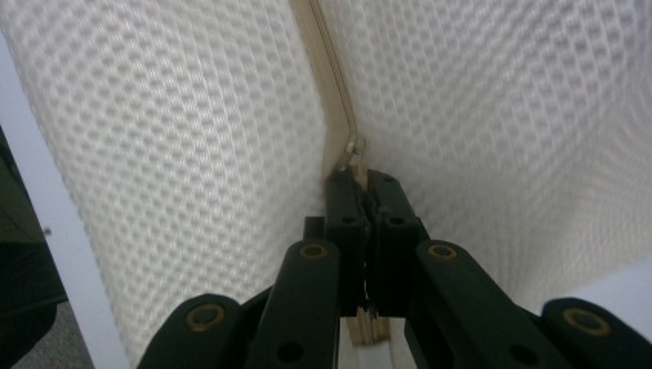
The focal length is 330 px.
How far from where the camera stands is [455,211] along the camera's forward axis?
0.458 feet

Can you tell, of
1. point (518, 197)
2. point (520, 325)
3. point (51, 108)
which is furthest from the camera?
point (518, 197)

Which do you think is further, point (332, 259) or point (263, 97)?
point (263, 97)

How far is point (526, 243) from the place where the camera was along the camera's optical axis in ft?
0.47

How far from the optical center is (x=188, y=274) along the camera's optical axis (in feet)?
0.41

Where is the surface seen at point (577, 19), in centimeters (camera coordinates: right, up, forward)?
(9.7, 6.4, 12.7)

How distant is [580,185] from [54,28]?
8.17 inches

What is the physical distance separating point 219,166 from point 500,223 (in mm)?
117

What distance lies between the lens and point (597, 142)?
0.14 meters

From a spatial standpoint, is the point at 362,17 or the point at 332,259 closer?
the point at 332,259

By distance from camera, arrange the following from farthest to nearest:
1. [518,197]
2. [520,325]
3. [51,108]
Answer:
[518,197]
[51,108]
[520,325]

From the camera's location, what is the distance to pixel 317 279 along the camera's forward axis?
0.06 meters

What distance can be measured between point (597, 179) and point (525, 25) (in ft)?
0.23

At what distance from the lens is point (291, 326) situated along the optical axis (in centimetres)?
5.1

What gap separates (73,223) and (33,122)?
0.04m

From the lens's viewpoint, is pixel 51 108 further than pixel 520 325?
Yes

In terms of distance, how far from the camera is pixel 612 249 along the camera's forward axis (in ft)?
0.49

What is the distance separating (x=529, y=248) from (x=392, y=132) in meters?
0.08

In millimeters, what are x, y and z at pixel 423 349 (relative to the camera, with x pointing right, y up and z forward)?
(20, -34, 68)

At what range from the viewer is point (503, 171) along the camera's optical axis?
0.444 feet

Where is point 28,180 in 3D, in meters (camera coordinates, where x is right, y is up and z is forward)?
(-0.106, 0.002, 0.118)

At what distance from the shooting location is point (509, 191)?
0.14 m

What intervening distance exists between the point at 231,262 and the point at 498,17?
13.8 centimetres
